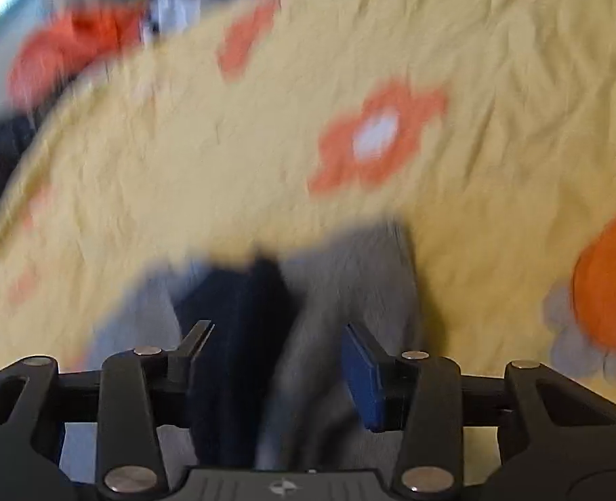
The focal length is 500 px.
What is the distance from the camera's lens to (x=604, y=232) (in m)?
0.173

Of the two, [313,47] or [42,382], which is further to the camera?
[313,47]

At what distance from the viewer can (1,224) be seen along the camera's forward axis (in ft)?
2.359

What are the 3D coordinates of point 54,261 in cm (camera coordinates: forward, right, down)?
(51.5, -28.2, 1.6)

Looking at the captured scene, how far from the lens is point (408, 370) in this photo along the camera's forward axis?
0.099 m

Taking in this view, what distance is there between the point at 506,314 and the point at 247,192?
0.744 feet

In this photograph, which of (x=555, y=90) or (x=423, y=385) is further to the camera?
(x=555, y=90)

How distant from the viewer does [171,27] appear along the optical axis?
2.775 ft

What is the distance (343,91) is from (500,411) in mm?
319

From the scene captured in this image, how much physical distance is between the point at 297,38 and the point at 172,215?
219mm

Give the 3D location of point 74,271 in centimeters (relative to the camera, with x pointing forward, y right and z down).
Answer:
(46.7, -23.2, 2.4)

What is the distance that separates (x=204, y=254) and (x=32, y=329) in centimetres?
23.9

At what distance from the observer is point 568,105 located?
22.5 cm

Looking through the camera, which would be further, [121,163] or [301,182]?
[121,163]

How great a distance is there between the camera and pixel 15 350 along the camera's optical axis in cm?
44.4

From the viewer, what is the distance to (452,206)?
238 mm

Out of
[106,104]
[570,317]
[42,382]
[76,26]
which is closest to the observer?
[42,382]

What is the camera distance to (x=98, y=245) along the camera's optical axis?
469mm

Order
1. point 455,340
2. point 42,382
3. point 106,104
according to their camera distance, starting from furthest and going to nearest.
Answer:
1. point 106,104
2. point 455,340
3. point 42,382

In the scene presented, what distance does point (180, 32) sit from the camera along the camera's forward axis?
75.1 cm

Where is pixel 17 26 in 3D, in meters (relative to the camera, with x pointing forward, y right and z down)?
(2.032, -1.439, -1.097)

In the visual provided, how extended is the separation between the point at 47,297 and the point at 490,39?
1.530ft

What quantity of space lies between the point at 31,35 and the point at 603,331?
50.64 inches
